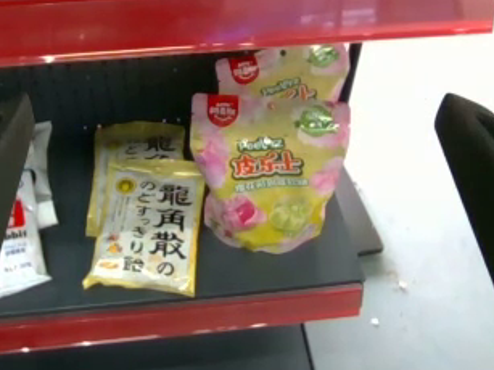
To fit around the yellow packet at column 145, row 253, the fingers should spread 12.2 cm.
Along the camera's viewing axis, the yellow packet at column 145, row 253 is 65.6 cm out.
